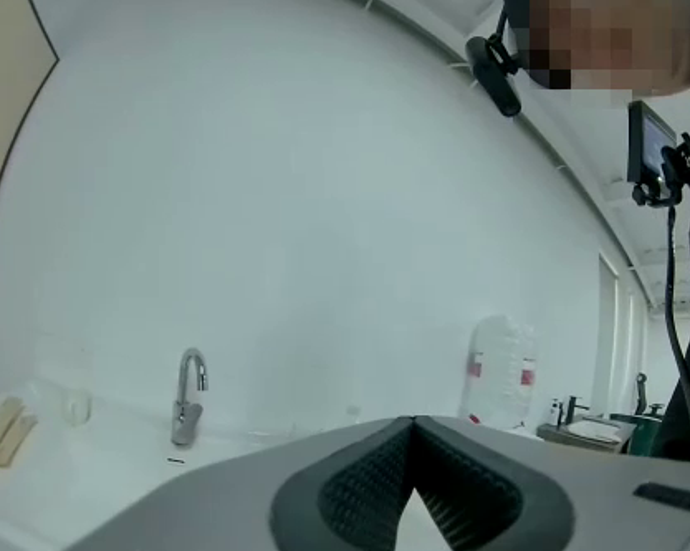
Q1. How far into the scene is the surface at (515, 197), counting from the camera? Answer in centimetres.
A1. Its depth is about 123.0 cm.

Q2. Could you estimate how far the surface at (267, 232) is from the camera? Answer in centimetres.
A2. The surface at (267, 232) sits about 76.0 cm away.

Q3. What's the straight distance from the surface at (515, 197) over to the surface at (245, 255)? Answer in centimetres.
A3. My estimate is 142.9 cm.

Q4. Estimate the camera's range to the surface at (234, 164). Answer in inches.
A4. 29.6 in or so.

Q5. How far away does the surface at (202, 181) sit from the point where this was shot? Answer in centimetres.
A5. The camera is 71.4 cm from the surface at (202, 181).

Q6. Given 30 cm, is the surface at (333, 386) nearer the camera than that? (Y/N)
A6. N

